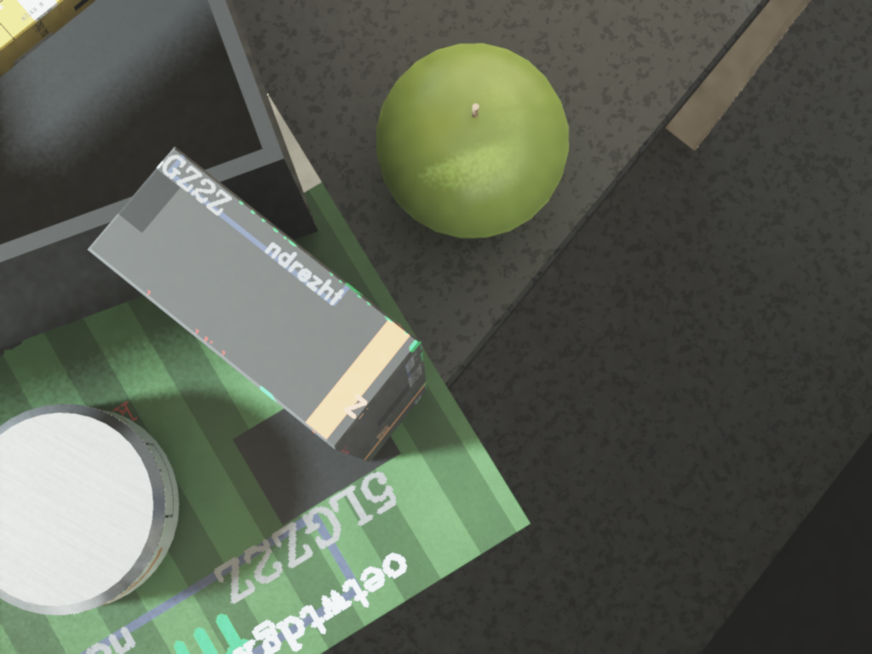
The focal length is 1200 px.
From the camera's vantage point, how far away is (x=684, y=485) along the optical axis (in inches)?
47.30

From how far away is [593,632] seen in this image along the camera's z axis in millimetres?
1183

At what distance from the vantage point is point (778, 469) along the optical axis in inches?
47.38

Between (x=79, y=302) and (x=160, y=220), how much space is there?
0.17 metres

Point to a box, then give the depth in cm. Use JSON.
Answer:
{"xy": [266, 306], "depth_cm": 35.0}

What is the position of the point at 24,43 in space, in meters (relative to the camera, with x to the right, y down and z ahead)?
(-0.160, -0.110, 0.467)

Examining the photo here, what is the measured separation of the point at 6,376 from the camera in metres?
0.53

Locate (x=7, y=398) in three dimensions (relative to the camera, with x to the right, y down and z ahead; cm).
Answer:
(-18.8, 3.1, 52.6)

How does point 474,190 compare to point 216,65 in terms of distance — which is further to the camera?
point 216,65

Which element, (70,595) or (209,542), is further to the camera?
(209,542)

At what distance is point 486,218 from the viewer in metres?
0.48

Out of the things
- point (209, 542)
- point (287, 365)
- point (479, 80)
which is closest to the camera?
point (287, 365)

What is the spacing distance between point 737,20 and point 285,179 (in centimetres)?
23.7

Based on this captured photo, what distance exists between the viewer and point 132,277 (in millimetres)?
351

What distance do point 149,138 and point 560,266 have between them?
73.9cm

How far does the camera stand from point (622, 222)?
4.058 ft

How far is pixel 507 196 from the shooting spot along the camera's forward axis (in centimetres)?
47.6

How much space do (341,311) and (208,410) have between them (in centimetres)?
19.4
